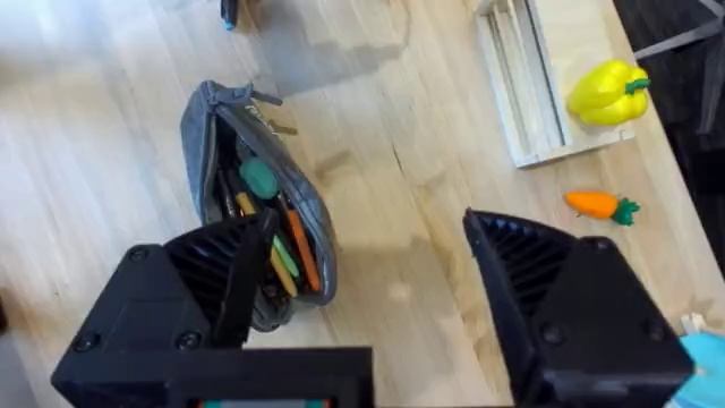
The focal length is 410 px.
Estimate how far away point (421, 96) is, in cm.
46.3
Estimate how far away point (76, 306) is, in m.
0.40
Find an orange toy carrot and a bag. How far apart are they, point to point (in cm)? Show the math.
Orange toy carrot: at (597, 204), depth ≈ 46.0 cm
Bag: at (228, 134), depth ≈ 36.3 cm
Gap in the image plane ≈ 38.3 cm
Depth gap = 46.0 - 36.3 = 9.7 cm
Straight-line distance = √(gap in the image plane² + depth gap²) = √(38.3² + 9.7²) = 39.5 cm
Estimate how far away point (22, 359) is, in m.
0.39
